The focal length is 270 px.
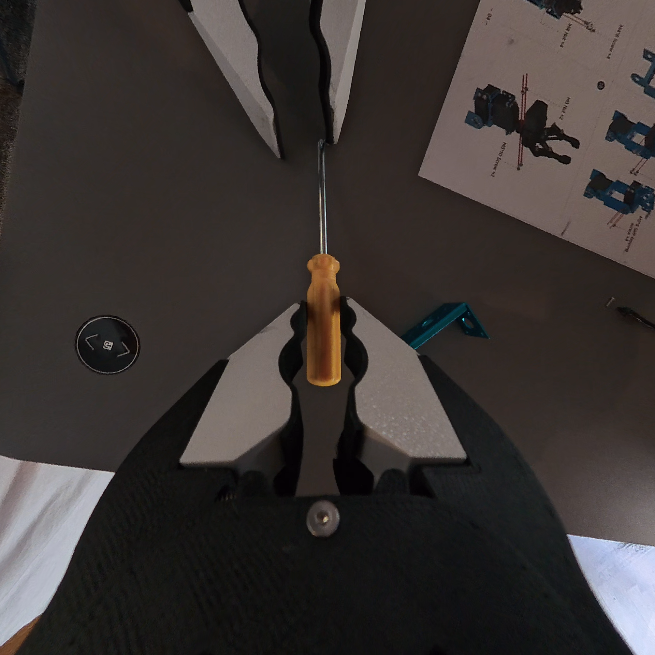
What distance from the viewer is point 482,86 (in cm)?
17.3

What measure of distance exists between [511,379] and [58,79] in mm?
325

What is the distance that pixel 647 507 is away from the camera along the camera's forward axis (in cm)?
20.7

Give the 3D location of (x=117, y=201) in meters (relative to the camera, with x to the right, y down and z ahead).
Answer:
(-0.120, -0.072, 0.157)

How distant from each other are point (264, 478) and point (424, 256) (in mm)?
161

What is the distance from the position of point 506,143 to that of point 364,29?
0.111m

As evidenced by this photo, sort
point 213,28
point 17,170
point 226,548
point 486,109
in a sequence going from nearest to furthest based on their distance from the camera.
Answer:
point 226,548 → point 213,28 → point 17,170 → point 486,109

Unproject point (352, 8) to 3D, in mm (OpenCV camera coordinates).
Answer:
(11, -134, 116)

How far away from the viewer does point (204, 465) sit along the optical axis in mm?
63

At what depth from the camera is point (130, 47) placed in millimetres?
152

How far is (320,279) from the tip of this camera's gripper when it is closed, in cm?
1.5

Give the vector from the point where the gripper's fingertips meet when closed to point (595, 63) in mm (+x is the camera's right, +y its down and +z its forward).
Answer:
(175, -158, 25)

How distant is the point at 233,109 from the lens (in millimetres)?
160

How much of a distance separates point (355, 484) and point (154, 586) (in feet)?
0.527

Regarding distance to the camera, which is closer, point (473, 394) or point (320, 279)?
point (320, 279)

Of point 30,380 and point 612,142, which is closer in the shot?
point 30,380

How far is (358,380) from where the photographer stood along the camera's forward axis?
3.66 inches

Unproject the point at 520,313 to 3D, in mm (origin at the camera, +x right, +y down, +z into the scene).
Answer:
(131, -10, 186)

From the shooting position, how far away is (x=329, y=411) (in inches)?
7.02

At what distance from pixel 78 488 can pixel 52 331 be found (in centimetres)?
11.3

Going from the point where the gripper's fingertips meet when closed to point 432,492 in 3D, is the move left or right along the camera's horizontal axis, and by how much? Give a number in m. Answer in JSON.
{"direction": "right", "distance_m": 0.024}

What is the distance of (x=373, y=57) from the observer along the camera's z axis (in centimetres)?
16.6

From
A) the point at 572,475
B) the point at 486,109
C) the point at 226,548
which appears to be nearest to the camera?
the point at 226,548

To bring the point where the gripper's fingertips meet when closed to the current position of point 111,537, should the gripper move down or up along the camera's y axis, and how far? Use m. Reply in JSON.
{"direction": "down", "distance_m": 0.052}

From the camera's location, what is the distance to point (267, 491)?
2.27 inches

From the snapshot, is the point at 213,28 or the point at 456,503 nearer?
the point at 456,503
